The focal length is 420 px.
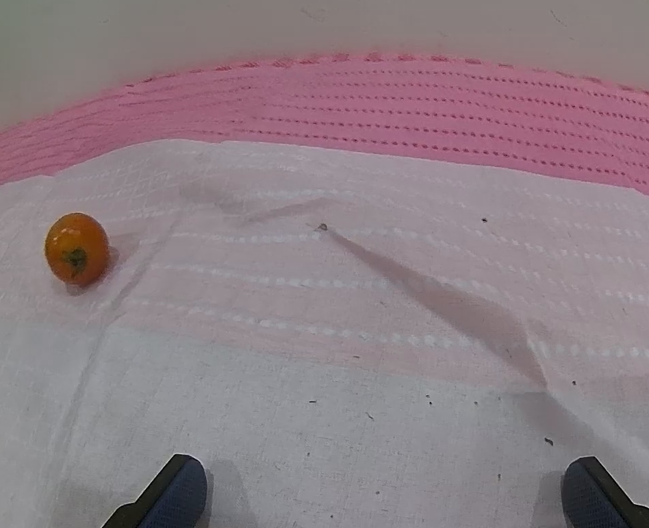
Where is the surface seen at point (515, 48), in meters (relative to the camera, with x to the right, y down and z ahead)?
(0.141, -0.178, 0.280)

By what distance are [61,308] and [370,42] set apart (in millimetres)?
282

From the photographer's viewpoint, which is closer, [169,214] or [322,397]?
[322,397]

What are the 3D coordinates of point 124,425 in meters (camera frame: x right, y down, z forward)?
(-0.065, 0.047, 0.116)

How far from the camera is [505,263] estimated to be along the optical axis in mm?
144

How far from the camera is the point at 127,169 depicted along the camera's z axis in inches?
8.77

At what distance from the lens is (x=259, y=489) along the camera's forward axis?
99mm

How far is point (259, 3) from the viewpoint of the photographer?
0.297m

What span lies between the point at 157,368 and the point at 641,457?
153 millimetres

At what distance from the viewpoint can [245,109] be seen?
0.266 m

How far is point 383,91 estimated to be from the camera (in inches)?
10.28

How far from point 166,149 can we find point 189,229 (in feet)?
0.261

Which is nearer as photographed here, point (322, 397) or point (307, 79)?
point (322, 397)

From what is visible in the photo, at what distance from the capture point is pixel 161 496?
3.16 inches

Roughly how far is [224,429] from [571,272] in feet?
0.444

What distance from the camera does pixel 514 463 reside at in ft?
0.309

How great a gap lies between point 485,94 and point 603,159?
0.089 metres

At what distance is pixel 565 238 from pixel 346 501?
0.135m

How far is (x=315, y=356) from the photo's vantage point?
0.410 ft

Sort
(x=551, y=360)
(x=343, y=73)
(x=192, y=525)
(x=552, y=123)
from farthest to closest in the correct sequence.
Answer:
(x=343, y=73)
(x=552, y=123)
(x=551, y=360)
(x=192, y=525)

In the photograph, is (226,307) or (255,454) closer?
(255,454)

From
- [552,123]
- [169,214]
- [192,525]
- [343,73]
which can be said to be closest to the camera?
[192,525]

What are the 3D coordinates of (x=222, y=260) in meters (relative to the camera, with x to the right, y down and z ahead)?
(-0.039, -0.002, 0.157)
